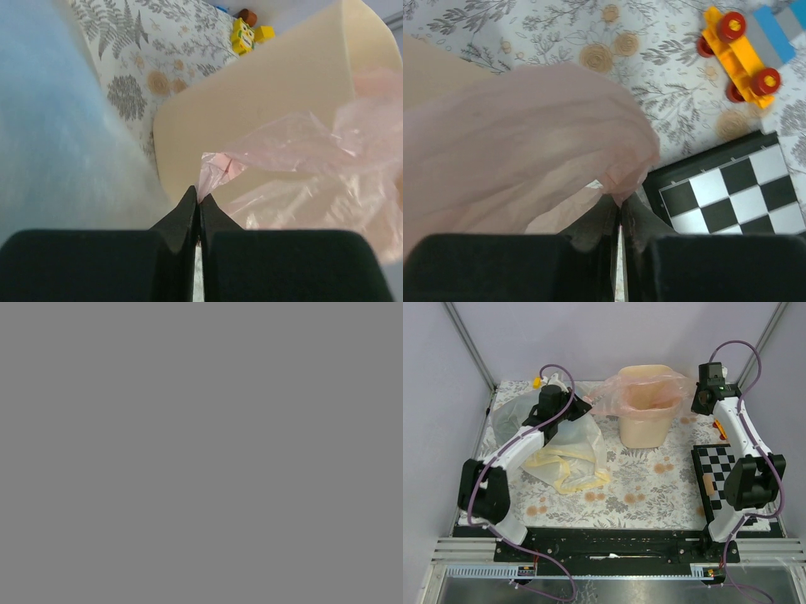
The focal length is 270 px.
(1) What is the depth value of the orange toy car @ column 738, row 54 in millimetres?
Solution: 267 millimeters.
(2) Let me know the depth of the spot at pixel column 667, row 152. Use millimetres.
Solution: 334 millimeters.
(3) So how far away from us is the spot at pixel column 641, row 89 in this picture in millimetres?
Solution: 325 millimeters.
